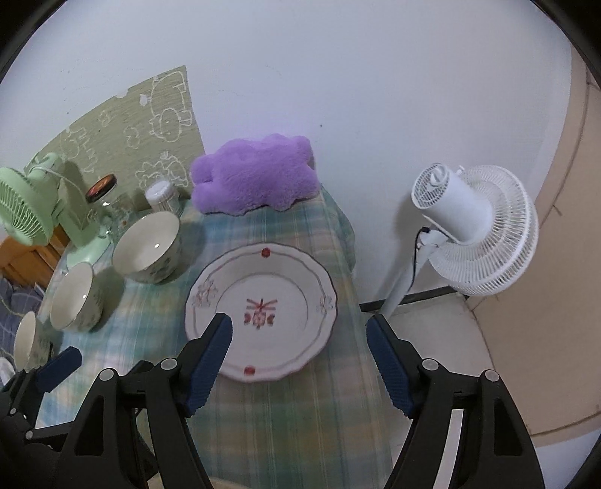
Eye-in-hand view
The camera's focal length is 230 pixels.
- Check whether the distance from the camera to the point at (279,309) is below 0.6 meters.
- yes
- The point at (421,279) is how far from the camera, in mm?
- 883 millimeters
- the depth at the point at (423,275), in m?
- 0.862 meters
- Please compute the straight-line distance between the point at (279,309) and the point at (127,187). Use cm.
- 45.1 centimeters
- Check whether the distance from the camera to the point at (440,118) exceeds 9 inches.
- yes
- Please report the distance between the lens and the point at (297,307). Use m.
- 0.271 meters
